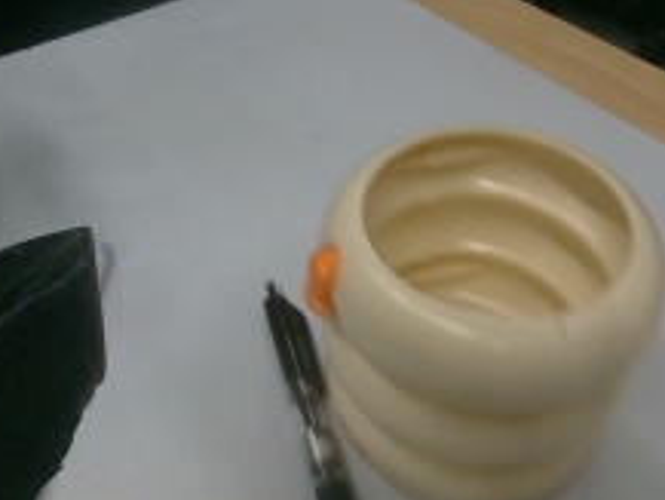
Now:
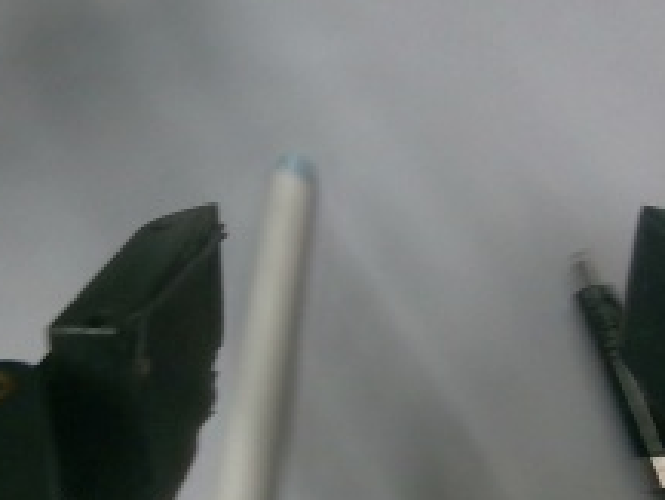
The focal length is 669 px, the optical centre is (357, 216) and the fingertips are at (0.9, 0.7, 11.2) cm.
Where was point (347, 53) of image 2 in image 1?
[145, 183]
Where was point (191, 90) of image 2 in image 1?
[36, 213]
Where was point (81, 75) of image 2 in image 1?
out of view
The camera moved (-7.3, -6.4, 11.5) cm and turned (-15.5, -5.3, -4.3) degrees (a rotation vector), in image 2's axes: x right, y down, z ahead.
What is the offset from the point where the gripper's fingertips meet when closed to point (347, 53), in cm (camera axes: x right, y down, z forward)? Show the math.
In image 1: (145, 183)
Lens distortion: small
Corrected for the turn = (145, 183) rotated by (15.5, 5.3, 4.3) degrees = (212, -17)
Shift in x = 212 - 347 = -135 px
Pixels from centre = 212 - 357 = -145 px
Depth = (focal length * move right - pixels from centre * move ahead) / shift = (669 * (-7.3) - (-145) * 11.5) / (-135) = (-4883.7 - (-1667.5)) / (-135) = -3216.2 / (-135) = 23.8 cm
Right of the camera = (x - centre x) * depth / focal length = (347 - 357) * 23.8 / 669 = -0.4 cm
Down from the camera = (y - centre y) * depth / focal length = (53 - 216) * 23.8 / 669 = -5.8 cm
Offset = (right, down, depth) - fingertips = (-0.4, -5.8, 23.8) - (0.9, 0.7, 11.2) = (-1.3, -6.5, 12.6) cm
Would the fingertips close on that exact spot? no
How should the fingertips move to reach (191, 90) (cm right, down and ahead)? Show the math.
In image 1: (36, 213)
Lens distortion: small
Corrected for the turn = (36, 213) rotated by (15.5, 5.3, 4.3) degrees = (105, 9)
Shift in x = 105 - 191 = -86 px
Pixels from centre = 105 - 357 = -252 px
Depth = (focal length * move right - pixels from centre * move ahead) / shift = (669 * (-7.3) - (-252) * 11.5) / (-86) = (-4883.7 - (-2898)) / (-86) = -1985.7 / (-86) = 23.1 cm
Right of the camera = (x - centre x) * depth / focal length = (191 - 357) * 23.1 / 669 = -5.7 cm
Down from the camera = (y - centre y) * depth / focal length = (90 - 216) * 23.1 / 669 = -4.4 cm
Offset = (right, down, depth) - fingertips = (-5.7, -4.4, 23.1) - (0.9, 0.7, 11.2) = (-6.6, -5.1, 11.9) cm
Would the fingertips close on that exact spot? no
